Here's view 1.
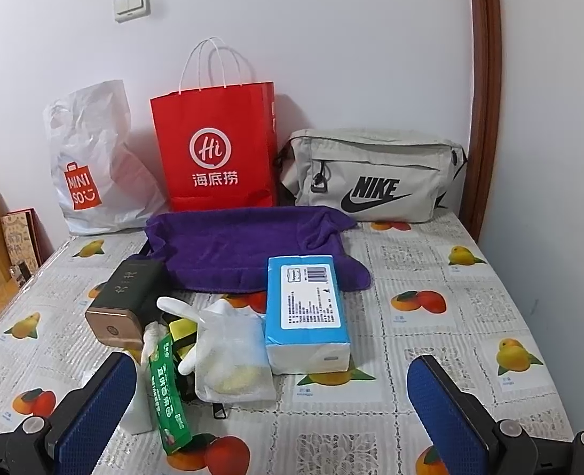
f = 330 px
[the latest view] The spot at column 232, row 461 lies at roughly 0.259 meters from the camera.
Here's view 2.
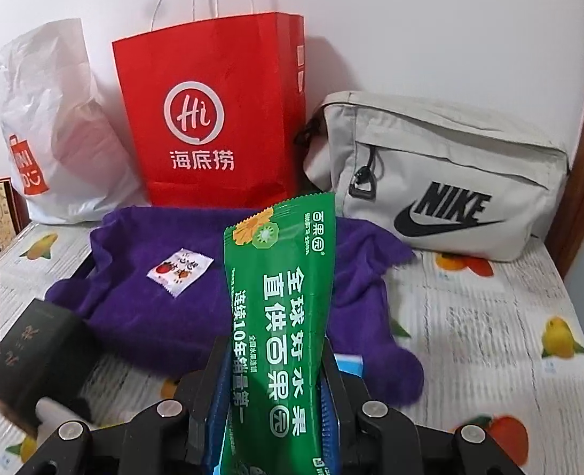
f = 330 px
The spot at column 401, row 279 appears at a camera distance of 0.365 meters.
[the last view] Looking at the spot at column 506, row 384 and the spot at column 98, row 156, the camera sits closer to the spot at column 506, row 384.
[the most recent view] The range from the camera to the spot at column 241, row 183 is 0.425 meters.
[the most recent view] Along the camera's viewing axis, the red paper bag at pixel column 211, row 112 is 0.374 meters out.
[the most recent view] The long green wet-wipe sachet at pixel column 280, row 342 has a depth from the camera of 0.096 meters.
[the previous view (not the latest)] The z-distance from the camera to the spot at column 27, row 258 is 0.826 meters.
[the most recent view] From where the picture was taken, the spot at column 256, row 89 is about 0.350 meters away.
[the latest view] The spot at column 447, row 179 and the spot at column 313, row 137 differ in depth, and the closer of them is the spot at column 447, row 179.
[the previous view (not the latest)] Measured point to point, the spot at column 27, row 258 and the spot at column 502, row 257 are 1.381 meters apart.
